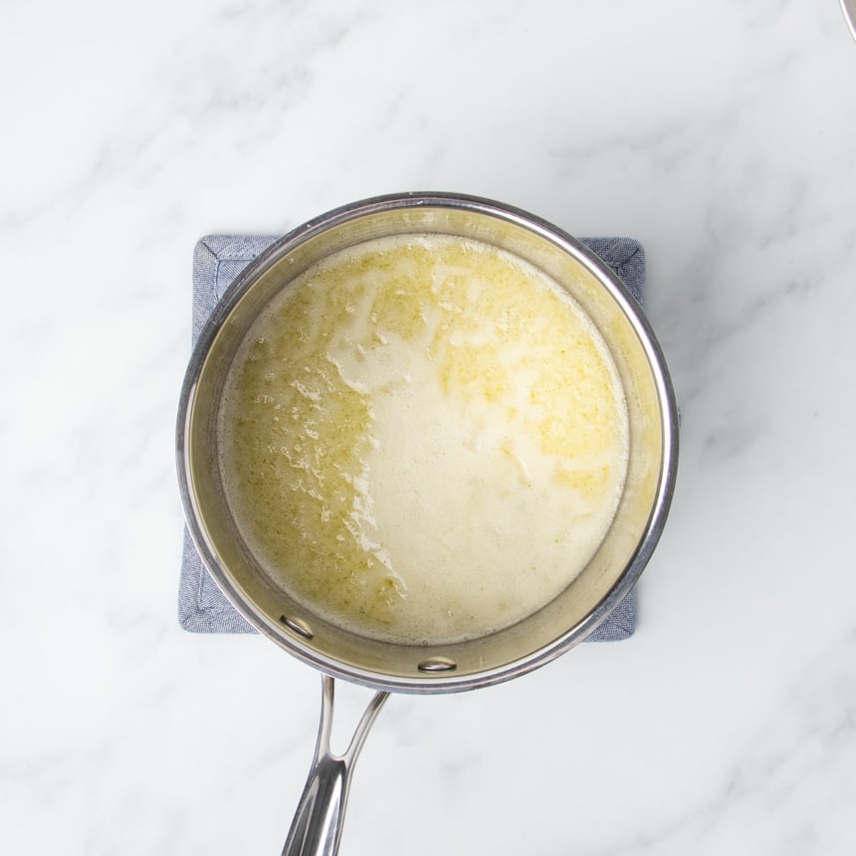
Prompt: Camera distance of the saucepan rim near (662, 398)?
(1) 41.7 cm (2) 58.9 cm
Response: (2)

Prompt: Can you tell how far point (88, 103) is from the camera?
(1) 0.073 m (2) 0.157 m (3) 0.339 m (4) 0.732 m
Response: (4)

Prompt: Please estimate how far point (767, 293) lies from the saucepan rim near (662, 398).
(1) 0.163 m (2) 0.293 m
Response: (1)

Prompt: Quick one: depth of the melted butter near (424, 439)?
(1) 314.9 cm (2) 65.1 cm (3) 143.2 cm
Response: (2)

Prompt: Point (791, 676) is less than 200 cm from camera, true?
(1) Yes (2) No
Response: (1)

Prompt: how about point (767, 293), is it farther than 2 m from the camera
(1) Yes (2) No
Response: (2)

